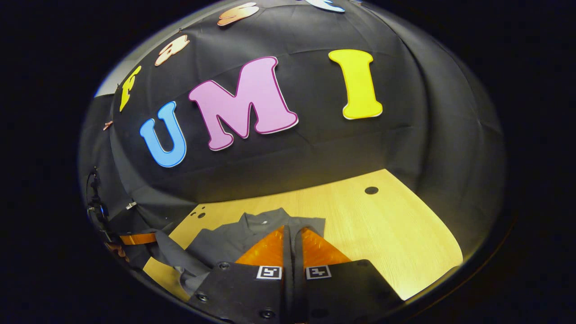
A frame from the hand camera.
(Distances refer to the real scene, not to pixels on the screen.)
Can you estimate how far the spot at pixel <365, 159> is from the spot at pixel <285, 212>? Approx. 40.2 centimeters.
I want to know how far the spot at pixel <188, 204> is from the camera. Approx. 73.4 centimeters.
Quick one: the spot at pixel <285, 212> or the spot at pixel <253, 96>, which is farther out from the camera? The spot at pixel <285, 212>.
